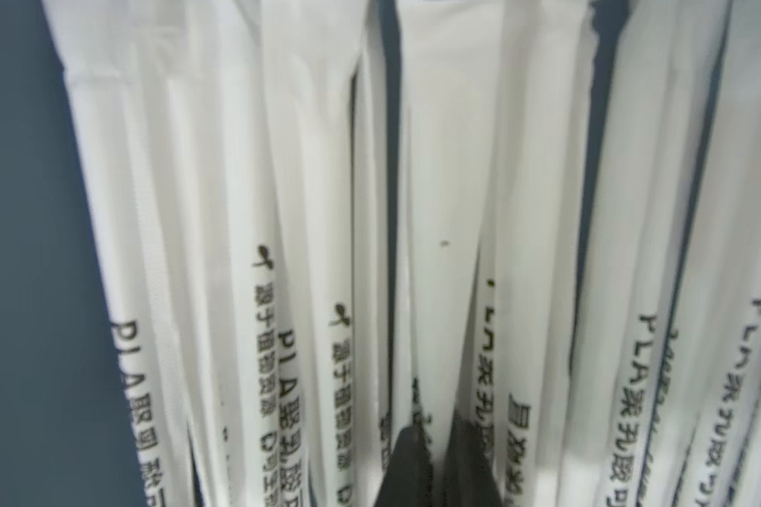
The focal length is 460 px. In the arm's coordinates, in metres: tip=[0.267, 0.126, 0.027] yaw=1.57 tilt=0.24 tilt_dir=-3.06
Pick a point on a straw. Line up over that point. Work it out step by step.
Straw: at (446, 142)
Spot straight below the gripper: (433, 453)
Error right in the picture ≈ 0.002 m
Error up in the picture ≈ 0.060 m
Picture right, in the arm's axes = (cos(yaw), sin(yaw)) = (cos(1.57), sin(1.57)) = (0.001, 1.000)
Picture up, in the arm's axes = (-sin(yaw), cos(yaw)) = (-1.000, 0.001)
Move = error right × picture right + error up × picture up = 0.002 × (0.001, 1.000) + 0.060 × (-1.000, 0.001) = (-0.060, 0.002) m
New position = tip + move = (0.267, 0.126) + (-0.060, 0.002) = (0.207, 0.128) m
Distance to move = √((-0.060)² + 0.002²) = 0.060 m
Lined up before the move (within 0.02 m)? 0.060 ≥ 0.02, so no
